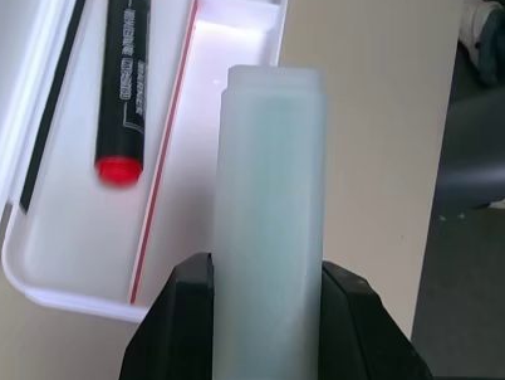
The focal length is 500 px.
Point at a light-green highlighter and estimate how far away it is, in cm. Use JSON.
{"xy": [268, 230], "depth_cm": 10.4}
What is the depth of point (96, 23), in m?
0.21
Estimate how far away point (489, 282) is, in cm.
94.2
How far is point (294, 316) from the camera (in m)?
0.10
